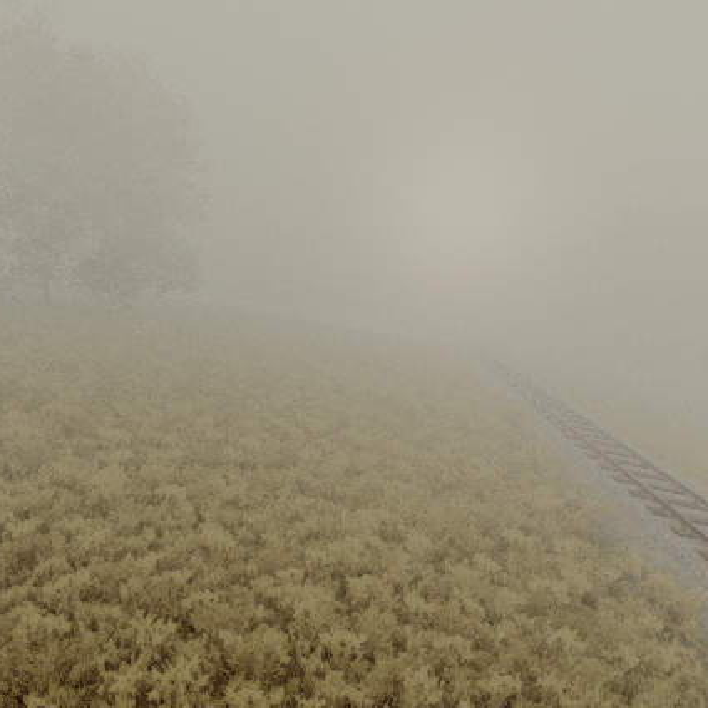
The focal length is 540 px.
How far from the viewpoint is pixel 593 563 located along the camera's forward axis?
1050cm

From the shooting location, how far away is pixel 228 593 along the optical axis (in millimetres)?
7724

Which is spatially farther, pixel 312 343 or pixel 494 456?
pixel 312 343

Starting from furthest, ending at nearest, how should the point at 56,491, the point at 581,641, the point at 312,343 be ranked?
the point at 312,343 → the point at 56,491 → the point at 581,641

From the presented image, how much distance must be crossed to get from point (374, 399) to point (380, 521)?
10.9 metres

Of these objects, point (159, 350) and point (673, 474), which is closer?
point (673, 474)

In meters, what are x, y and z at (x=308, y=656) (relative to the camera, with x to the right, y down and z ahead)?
(-0.60, 4.03, 6.73)

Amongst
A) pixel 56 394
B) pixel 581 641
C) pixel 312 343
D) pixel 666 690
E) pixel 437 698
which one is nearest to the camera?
pixel 437 698

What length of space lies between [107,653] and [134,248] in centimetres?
3457

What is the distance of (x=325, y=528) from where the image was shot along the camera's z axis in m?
10.0

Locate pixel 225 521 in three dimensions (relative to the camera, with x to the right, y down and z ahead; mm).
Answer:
(-2479, 3238, 9904)

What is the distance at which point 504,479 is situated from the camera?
15.6 metres

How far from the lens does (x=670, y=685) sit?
7.24m

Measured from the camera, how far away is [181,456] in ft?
42.1

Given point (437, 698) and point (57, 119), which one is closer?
point (437, 698)

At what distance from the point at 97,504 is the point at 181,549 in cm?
240

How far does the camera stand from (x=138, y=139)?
33.9 m

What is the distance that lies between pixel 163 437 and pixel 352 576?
21.7ft

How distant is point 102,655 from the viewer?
600cm
